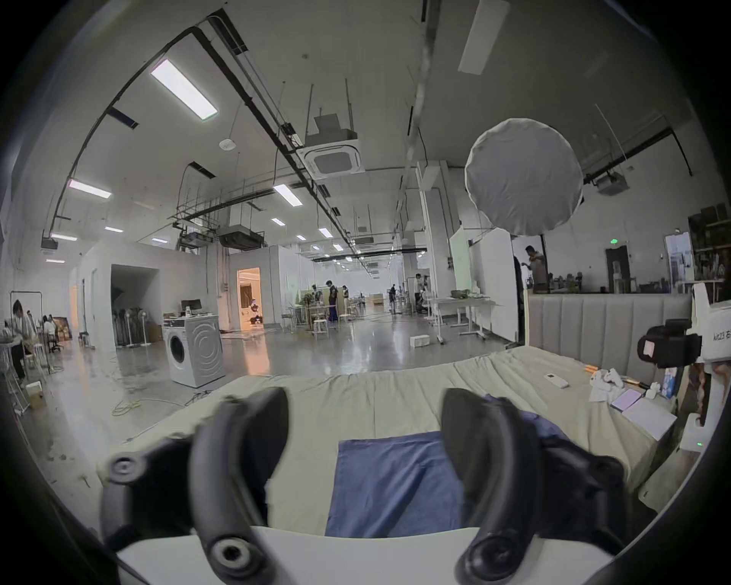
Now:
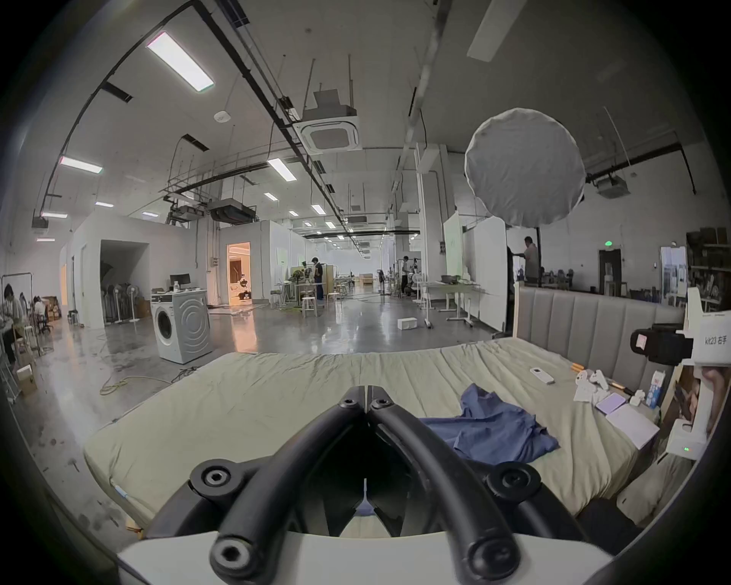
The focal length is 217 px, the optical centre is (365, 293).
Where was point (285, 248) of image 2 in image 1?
[294, 272]
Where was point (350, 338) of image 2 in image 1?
[363, 359]
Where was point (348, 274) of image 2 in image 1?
[358, 295]
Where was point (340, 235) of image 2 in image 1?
[349, 257]
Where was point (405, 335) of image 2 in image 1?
[418, 352]
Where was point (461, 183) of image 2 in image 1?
[464, 198]
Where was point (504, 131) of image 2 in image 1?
[500, 142]
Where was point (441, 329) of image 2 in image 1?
[454, 344]
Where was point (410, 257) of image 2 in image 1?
[420, 275]
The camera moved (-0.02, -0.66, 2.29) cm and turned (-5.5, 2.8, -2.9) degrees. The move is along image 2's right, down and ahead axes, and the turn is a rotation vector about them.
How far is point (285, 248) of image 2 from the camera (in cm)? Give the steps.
In image 1: (294, 272)
Lens distortion: small
Without the rotation = (294, 272) rotated by (5.5, -2.8, 2.9) degrees = (283, 246)
Parallax in x = 283 − 285 = -2 px, too small to triangulate
Depth by eye ≈ 781.0 cm
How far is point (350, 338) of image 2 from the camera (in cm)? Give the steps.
In image 1: (363, 359)
Lens distortion: small
Without the rotation = (363, 359) rotated by (5.5, -2.8, 2.9) degrees = (350, 336)
Parallax in y = 336 − 338 = -2 px, too small to triangulate
Depth by eye ≈ 329.8 cm
